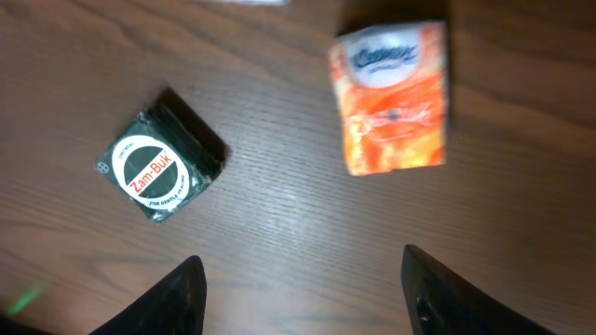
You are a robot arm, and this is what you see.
Lining up with the orange packet at x=387, y=59 — what's the left/right and up/down move for the gripper in inches? Leave out the unit. Positive means right and up.
(+1.7, +2.3)

Is the orange packet at x=387, y=59 beyond where the jaws end up after a 1.4 inches advance along their pointing direction? (Y/N)
Y

Do you know how far the fingertips are from the round label at x=145, y=161 in inches? Leave out the unit.
5.8

